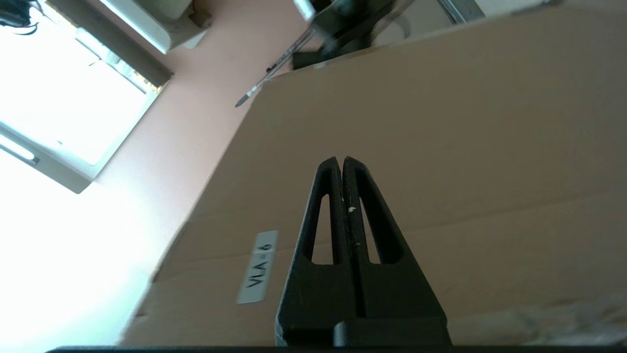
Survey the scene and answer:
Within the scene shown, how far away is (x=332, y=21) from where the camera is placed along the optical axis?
0.445 metres

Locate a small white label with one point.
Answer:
(259, 266)

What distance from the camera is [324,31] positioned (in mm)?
447
